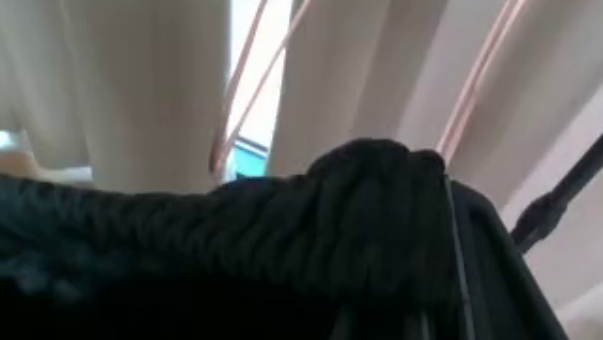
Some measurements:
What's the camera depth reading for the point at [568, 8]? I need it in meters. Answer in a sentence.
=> The point at [568, 8] lies at roughly 0.641 meters from the camera.
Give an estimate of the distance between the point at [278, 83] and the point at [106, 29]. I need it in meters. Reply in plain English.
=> Straight-line distance, the point at [278, 83] to the point at [106, 29]: 0.280 meters.
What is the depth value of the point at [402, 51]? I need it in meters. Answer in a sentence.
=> From where the picture was taken, the point at [402, 51] is about 0.765 meters away.
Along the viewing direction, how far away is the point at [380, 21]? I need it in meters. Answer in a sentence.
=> The z-distance from the camera to the point at [380, 21] is 0.783 meters.
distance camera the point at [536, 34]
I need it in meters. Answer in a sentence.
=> The distance from the camera to the point at [536, 34] is 0.687 meters.
